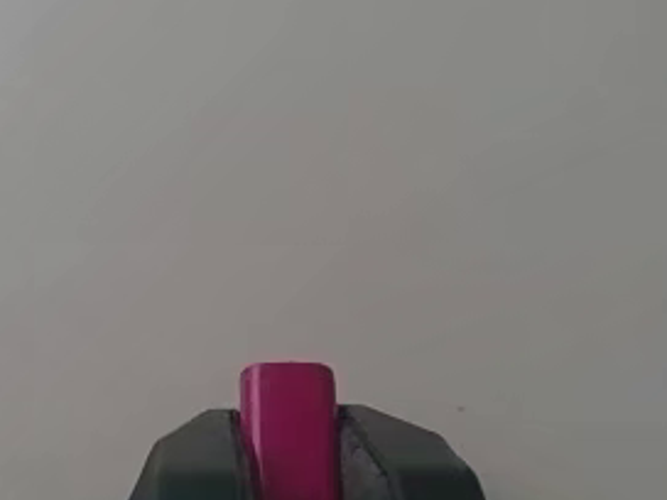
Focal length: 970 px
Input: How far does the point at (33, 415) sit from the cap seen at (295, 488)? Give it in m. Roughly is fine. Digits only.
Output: 0.04
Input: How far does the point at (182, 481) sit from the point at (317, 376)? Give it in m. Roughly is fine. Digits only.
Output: 0.02
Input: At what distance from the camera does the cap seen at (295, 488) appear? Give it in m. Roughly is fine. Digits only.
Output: 0.09
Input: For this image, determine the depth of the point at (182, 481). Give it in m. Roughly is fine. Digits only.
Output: 0.07
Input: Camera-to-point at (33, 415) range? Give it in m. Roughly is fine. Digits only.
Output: 0.11
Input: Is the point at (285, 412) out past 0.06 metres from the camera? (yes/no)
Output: Yes
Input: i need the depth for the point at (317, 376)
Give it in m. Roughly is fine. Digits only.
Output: 0.09
